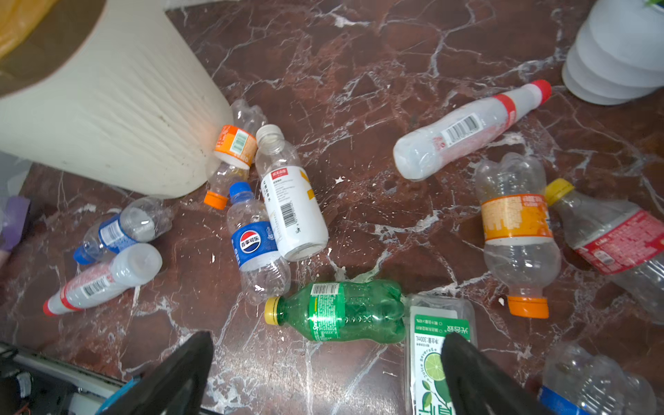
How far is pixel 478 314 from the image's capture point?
0.271 metres

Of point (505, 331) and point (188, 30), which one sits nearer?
point (505, 331)

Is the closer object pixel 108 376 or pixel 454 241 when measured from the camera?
pixel 454 241

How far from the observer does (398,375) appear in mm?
273

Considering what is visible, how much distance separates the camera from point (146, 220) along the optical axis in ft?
1.158

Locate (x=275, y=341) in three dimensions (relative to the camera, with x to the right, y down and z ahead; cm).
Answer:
(-6.6, 16.5, 31.3)

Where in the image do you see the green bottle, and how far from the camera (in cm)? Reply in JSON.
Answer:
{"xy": [345, 311], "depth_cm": 24.8}

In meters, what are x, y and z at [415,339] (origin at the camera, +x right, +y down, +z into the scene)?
(0.096, 0.127, 0.243)

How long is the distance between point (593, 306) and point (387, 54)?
16.15 inches

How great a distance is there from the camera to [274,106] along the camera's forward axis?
1.358 feet

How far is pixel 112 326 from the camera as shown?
1.216 feet

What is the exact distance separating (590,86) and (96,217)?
78.5 cm

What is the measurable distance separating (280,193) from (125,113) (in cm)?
19.1

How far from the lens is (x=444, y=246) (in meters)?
0.297

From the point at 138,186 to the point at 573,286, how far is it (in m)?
0.583

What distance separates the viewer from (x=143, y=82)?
0.864 feet

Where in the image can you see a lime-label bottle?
(438,344)

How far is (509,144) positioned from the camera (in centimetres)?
31.2

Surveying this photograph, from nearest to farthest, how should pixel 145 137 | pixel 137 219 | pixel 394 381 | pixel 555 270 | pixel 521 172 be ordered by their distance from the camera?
pixel 555 270
pixel 521 172
pixel 394 381
pixel 145 137
pixel 137 219
